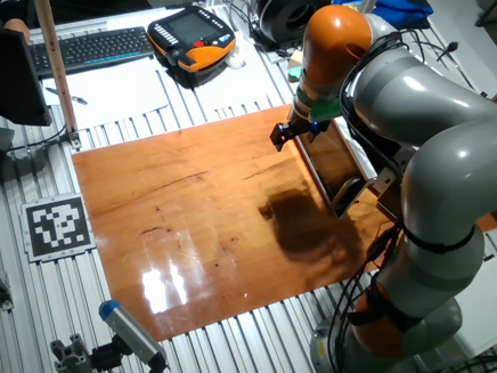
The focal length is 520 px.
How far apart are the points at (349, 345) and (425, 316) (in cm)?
17.0
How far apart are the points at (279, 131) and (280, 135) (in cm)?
1.1
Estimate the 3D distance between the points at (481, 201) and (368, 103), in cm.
25.5
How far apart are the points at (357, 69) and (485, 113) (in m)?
0.295
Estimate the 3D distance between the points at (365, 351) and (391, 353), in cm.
4.7
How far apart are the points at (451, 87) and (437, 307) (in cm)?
36.7
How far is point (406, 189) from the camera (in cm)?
75.8
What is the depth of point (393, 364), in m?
0.977
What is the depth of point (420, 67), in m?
0.835
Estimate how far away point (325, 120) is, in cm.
127.0
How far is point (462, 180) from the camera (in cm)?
69.1
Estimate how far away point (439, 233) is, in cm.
75.7
